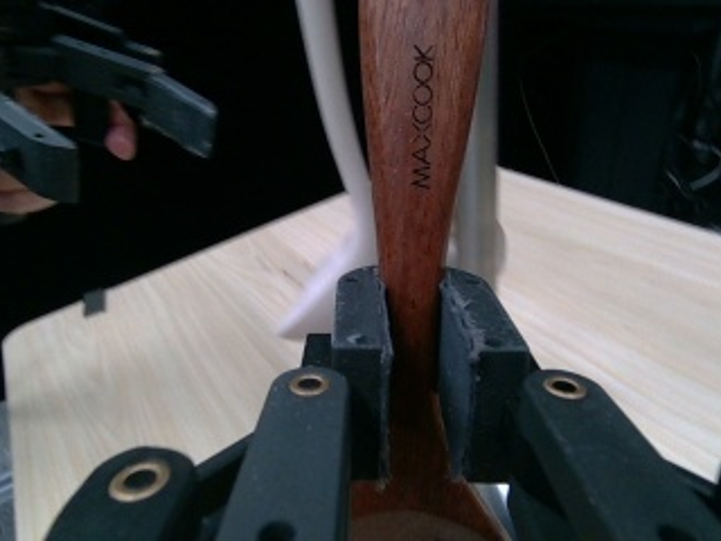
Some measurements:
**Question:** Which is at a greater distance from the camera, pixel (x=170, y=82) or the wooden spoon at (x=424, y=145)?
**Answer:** pixel (x=170, y=82)

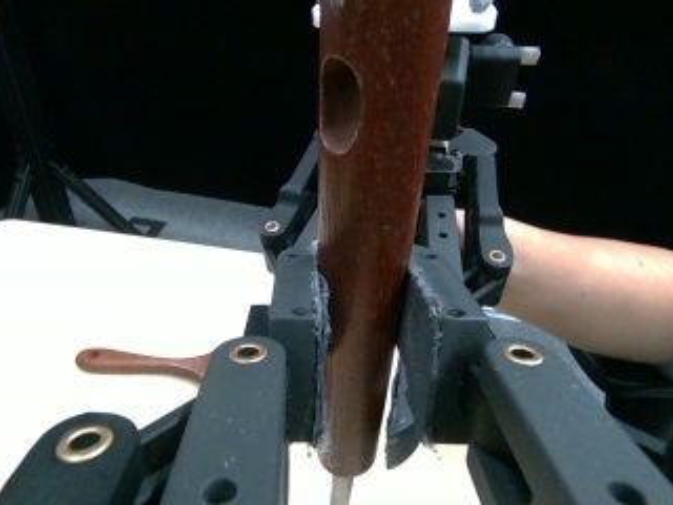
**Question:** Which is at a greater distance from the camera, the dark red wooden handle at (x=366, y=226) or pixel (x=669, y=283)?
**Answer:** pixel (x=669, y=283)

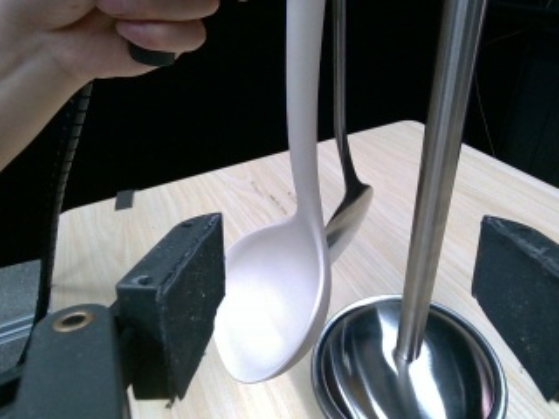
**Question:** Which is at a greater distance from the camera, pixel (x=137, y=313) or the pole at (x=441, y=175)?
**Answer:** the pole at (x=441, y=175)

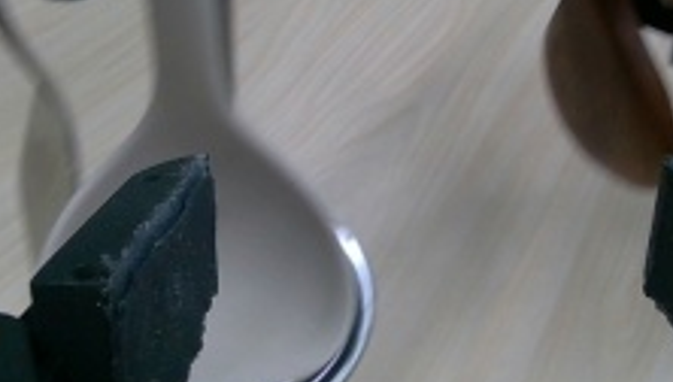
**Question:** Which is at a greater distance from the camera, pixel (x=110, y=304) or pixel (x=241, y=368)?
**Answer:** pixel (x=241, y=368)

